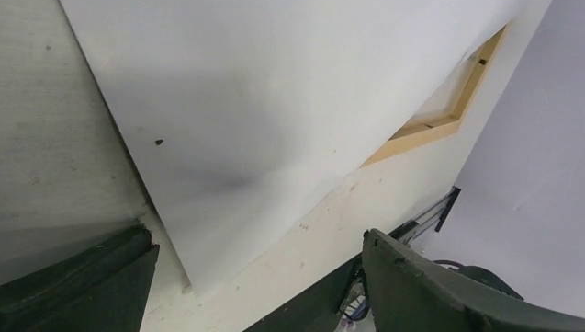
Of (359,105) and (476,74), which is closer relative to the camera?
(359,105)

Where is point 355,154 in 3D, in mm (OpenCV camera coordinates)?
(43, -7, 276)

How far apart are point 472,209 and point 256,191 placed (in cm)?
62.9

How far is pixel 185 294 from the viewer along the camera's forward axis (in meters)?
0.19

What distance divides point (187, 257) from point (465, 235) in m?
0.67

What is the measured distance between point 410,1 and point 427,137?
151 mm

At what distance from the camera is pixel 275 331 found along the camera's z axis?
12.78 inches

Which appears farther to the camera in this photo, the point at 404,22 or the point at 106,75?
the point at 404,22

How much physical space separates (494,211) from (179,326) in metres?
0.65

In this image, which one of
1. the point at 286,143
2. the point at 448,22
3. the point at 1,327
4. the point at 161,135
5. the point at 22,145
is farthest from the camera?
the point at 448,22

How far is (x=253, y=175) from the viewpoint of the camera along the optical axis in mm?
186

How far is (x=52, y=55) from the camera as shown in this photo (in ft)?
0.31

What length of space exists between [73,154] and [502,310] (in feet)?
0.37

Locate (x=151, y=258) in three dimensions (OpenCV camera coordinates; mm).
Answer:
(-52, 34, 141)

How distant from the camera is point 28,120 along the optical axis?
3.78 inches

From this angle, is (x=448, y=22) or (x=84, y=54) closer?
(x=84, y=54)

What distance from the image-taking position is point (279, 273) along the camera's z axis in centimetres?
27.3

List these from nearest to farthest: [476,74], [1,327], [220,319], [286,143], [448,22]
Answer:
[1,327] < [286,143] < [220,319] < [448,22] < [476,74]

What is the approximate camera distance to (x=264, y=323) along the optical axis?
298 millimetres

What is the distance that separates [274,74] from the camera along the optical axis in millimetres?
166

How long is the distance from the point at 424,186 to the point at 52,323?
0.49m

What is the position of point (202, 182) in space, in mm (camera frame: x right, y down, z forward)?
(-37, 7, 159)

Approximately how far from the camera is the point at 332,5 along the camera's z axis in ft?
0.58
